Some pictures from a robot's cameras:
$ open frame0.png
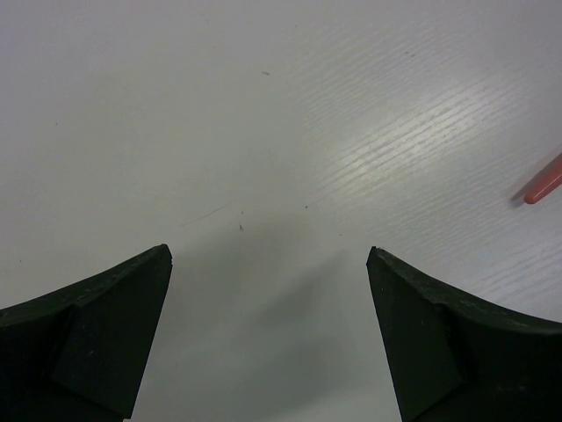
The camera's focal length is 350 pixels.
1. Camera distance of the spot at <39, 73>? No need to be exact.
21 cm
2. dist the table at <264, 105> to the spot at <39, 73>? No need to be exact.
14 cm
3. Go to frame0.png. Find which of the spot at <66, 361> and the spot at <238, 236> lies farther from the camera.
the spot at <238, 236>
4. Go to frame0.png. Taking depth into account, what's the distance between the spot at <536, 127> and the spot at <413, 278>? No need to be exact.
16 cm
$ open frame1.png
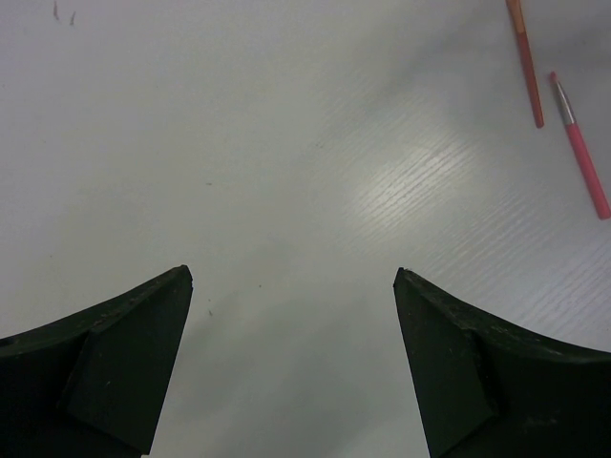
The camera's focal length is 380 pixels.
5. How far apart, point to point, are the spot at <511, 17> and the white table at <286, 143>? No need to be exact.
18 cm
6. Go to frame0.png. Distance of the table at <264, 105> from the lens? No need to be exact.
21 cm
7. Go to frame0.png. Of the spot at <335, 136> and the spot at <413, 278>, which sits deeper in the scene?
the spot at <335, 136>
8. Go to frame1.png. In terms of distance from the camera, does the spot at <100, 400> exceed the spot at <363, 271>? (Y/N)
N
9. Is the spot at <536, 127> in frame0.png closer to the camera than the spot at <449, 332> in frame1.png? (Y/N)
N
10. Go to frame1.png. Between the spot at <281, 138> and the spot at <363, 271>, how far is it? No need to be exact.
11 cm
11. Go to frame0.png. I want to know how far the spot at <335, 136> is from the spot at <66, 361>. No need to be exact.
17 cm
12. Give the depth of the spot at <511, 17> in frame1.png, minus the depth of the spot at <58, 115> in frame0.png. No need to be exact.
5 cm
